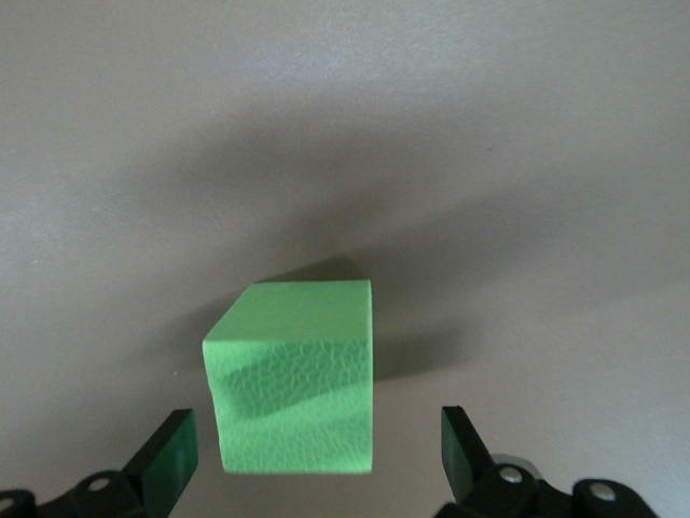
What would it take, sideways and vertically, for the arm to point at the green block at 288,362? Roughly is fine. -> 1 centimeter left, 2 centimeters up.
